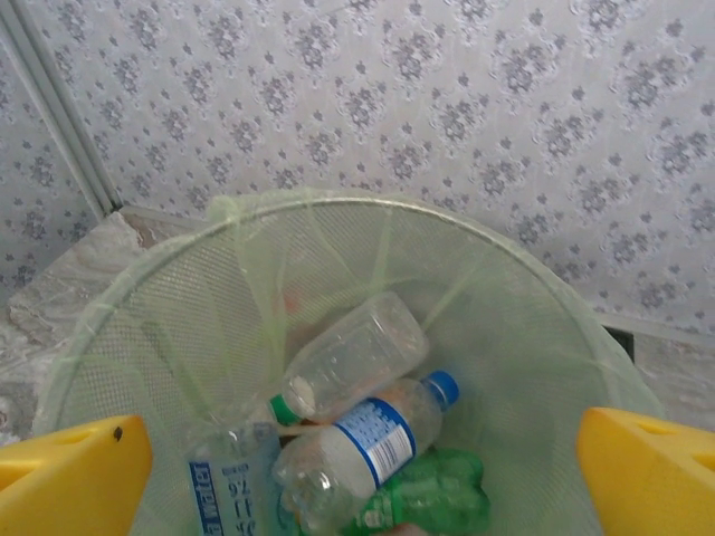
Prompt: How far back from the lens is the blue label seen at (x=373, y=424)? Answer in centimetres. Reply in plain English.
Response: Looking through the camera, the blue label seen at (x=373, y=424) is about 29.9 cm away.

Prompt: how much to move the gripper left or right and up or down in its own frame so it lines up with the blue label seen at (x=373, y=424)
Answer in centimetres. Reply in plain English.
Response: Aligning the claw with the blue label seen at (x=373, y=424) in the tool frame takes 1.0 cm right and 15.3 cm down.

